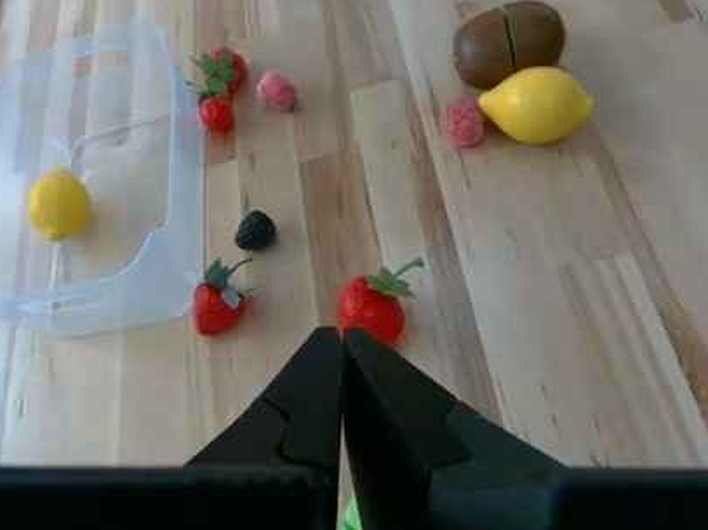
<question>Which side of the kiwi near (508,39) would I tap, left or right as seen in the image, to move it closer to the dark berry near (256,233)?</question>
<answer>right</answer>
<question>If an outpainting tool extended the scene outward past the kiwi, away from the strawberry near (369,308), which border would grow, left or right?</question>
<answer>right</answer>
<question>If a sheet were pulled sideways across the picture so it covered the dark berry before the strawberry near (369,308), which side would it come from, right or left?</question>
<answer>left</answer>
